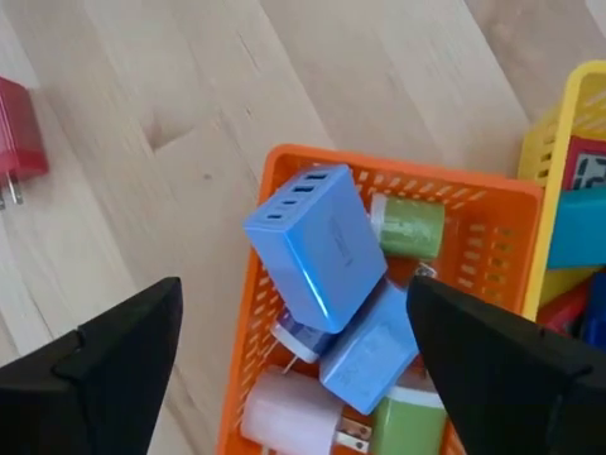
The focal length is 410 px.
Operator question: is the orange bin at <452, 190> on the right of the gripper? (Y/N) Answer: Y
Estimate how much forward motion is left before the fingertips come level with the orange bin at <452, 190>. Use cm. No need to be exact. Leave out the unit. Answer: 7
